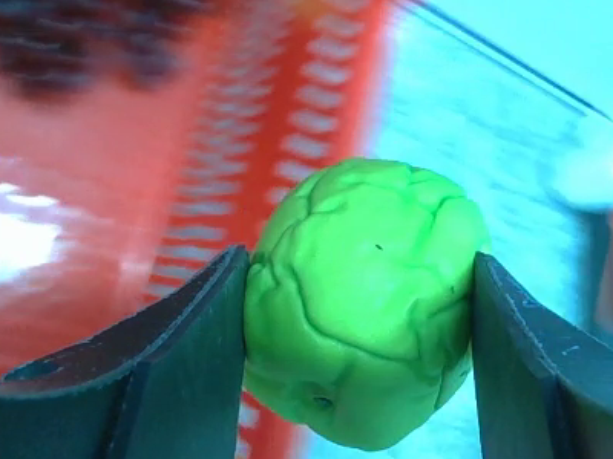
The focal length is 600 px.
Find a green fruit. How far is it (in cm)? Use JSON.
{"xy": [365, 257], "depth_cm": 12.6}
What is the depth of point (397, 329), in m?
0.121
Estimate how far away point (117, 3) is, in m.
0.440
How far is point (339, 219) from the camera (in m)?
0.131
